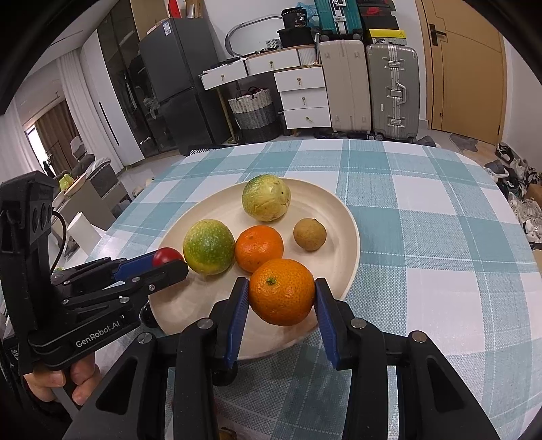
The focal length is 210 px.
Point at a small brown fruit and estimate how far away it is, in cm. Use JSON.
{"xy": [309, 233], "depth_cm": 17.0}
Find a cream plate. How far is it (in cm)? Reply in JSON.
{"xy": [187, 301], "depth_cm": 17.1}
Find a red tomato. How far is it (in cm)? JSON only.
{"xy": [164, 256], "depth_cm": 16.2}
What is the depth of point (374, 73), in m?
0.961
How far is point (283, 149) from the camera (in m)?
0.368
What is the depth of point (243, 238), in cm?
16.7
